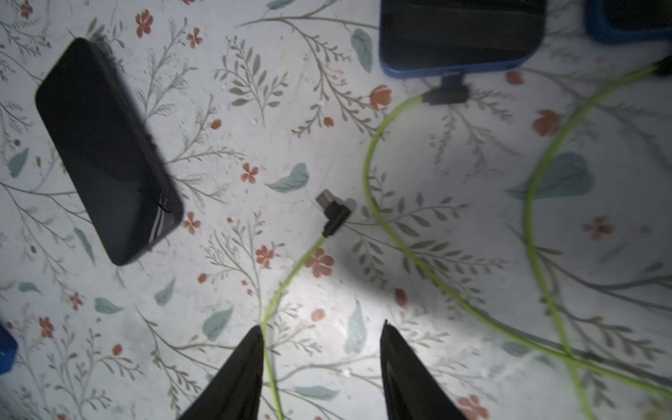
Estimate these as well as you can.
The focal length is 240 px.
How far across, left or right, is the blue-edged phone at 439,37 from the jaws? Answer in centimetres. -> Right 5.4 cm
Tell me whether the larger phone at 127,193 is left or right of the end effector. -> Left
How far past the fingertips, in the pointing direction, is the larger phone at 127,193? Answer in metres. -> 0.087 m
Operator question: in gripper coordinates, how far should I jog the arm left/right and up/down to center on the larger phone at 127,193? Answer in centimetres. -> Left 14.0 cm, up 2.2 cm
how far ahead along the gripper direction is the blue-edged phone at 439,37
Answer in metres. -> 0.073 m
